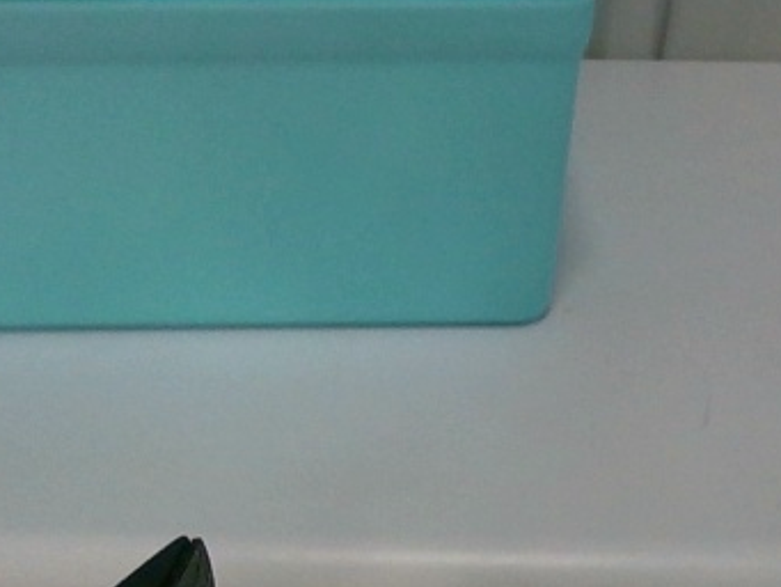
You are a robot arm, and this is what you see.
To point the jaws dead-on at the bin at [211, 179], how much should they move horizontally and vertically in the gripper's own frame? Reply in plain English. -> The alignment correction needed for the bin at [211, 179] in gripper coordinates is 0.094m to the left and 0.028m down.
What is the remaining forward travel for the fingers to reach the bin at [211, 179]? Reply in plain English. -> Depth-wise, along the approach, the bin at [211, 179] lies in front of the fingers by 0.200m.
